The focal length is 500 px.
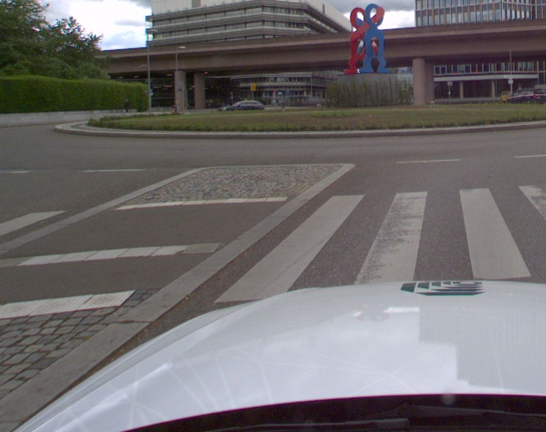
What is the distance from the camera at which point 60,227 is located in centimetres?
722

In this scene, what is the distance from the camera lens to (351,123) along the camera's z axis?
21.5 meters

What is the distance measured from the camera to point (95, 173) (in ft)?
43.0

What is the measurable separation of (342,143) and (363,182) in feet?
25.2

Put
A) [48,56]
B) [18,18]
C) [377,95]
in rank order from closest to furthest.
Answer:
[377,95]
[18,18]
[48,56]

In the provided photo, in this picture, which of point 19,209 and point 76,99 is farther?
point 76,99

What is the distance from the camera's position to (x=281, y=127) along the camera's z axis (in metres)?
20.5

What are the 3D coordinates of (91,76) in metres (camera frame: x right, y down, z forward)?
(-21.70, -17.54, 70.24)

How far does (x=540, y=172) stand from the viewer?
848 cm

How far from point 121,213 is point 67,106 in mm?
59868

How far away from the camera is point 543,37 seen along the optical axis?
61845 mm

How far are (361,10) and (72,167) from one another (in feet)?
87.3

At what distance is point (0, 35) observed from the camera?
62.8 metres

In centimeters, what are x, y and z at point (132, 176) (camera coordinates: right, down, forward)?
(-276, -90, 1203)

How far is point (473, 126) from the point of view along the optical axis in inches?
752

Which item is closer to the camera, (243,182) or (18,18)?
(243,182)

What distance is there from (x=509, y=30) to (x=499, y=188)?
65438 millimetres

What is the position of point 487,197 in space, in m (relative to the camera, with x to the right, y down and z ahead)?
(3.04, -0.15, 6.82)

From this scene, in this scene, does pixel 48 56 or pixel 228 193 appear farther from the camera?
pixel 48 56

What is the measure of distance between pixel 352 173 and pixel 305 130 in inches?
416

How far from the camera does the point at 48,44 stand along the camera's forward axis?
65318 millimetres

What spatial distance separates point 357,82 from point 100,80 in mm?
47308

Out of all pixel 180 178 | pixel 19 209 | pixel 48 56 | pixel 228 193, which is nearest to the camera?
pixel 228 193
